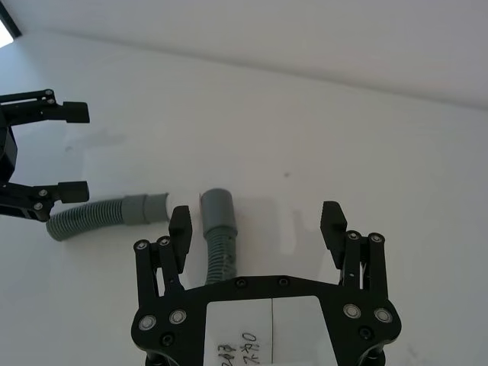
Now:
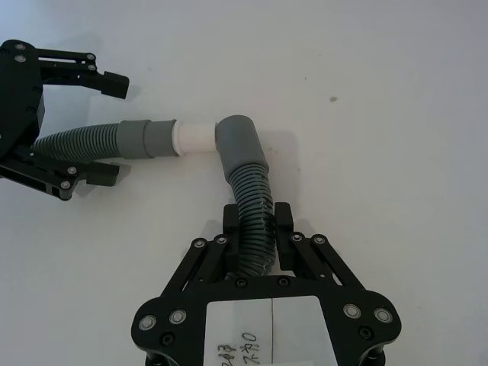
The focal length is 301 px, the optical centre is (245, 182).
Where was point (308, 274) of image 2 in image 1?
hidden
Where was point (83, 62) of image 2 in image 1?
moved
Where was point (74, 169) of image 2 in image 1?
moved
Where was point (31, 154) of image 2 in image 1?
moved
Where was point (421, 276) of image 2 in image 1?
hidden
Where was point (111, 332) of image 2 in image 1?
out of view
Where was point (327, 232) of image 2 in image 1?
hidden
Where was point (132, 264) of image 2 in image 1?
[121, 327]
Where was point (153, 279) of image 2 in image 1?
hidden
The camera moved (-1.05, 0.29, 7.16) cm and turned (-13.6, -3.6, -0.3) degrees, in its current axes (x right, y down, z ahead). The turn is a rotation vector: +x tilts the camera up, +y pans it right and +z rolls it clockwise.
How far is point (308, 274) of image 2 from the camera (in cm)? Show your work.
Match in image 1: hidden, so can't triangulate
Estimated depth ≈ 14.2 cm
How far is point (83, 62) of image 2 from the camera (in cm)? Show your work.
Match in image 1: it moved, so can't triangulate
Estimated depth ≈ 19.7 cm
